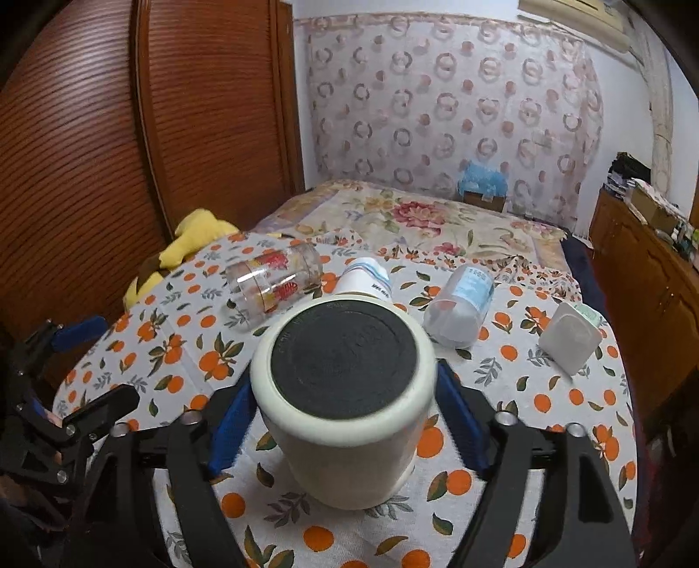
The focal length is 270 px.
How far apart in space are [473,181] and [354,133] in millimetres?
997

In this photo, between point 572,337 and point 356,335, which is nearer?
point 356,335

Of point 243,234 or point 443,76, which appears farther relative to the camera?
point 443,76

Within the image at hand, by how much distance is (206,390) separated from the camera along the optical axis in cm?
22.4

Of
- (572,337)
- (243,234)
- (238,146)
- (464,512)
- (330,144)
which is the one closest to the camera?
(464,512)

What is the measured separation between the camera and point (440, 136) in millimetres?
1657

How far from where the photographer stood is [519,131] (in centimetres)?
135.4

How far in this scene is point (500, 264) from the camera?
2.635ft

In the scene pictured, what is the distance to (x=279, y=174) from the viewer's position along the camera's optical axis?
1241 millimetres

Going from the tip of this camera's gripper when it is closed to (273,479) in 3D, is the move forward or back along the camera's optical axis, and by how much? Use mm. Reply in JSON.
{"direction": "forward", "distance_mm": 34}

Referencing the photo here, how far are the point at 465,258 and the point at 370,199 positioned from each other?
61.4 centimetres

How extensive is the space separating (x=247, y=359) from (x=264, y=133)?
3.833 feet

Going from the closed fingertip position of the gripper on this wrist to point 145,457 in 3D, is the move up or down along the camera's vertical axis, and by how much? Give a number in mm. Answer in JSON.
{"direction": "down", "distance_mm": 17}

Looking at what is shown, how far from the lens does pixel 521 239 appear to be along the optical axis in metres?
0.993

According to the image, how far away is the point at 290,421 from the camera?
0.074 m

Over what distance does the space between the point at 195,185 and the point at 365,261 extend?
860mm

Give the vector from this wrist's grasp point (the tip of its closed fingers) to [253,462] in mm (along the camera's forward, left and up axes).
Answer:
(44, 76, -96)

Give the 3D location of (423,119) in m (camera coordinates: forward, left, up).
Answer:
(1.628, -0.552, 1.285)

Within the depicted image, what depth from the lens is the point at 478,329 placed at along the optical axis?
227 millimetres

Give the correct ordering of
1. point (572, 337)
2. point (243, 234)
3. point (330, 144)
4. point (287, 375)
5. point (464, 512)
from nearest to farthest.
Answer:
point (287, 375), point (464, 512), point (572, 337), point (243, 234), point (330, 144)

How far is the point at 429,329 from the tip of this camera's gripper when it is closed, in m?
0.152

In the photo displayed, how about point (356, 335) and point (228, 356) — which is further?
point (228, 356)

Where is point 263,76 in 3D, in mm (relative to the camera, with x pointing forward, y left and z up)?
(880, 386, 990)

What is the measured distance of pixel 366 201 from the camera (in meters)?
1.263

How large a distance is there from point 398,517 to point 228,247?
0.460 metres

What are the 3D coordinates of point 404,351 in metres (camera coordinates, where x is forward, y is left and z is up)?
(0.091, -0.020, -0.020)

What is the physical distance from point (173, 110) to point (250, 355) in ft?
2.937
